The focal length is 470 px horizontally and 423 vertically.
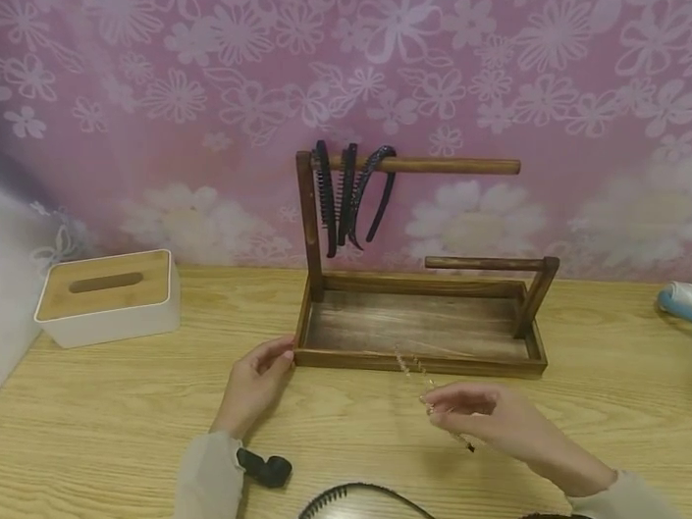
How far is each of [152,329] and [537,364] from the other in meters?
0.48

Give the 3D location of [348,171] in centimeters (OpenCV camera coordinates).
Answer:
(0.3, -9.8, 48.5)

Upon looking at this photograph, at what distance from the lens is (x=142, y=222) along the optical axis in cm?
68.1

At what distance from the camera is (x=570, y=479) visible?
35.0cm

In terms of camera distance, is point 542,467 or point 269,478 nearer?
point 542,467

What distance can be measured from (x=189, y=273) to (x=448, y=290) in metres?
0.39

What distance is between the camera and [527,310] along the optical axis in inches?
22.37

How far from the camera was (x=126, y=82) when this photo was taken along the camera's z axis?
19.19 inches

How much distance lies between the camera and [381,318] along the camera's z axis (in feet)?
2.09

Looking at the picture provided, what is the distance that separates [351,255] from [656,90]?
0.41 m

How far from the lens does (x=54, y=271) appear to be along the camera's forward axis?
64.7cm

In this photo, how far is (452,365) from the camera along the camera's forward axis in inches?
21.68

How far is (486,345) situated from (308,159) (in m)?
0.34

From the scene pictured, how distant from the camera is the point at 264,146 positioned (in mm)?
576

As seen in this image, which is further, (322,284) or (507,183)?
(322,284)

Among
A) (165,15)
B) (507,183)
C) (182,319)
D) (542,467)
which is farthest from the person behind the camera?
(182,319)

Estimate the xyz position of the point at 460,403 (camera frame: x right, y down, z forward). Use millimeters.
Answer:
(104, 145, 418)

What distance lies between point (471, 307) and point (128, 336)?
0.46 m

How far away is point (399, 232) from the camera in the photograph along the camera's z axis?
650 millimetres

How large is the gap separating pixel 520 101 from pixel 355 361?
0.37m

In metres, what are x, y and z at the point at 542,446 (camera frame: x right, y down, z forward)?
(0.155, 0.163, 0.359)

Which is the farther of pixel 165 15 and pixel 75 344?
pixel 75 344

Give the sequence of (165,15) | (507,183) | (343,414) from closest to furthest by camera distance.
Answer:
1. (165,15)
2. (343,414)
3. (507,183)
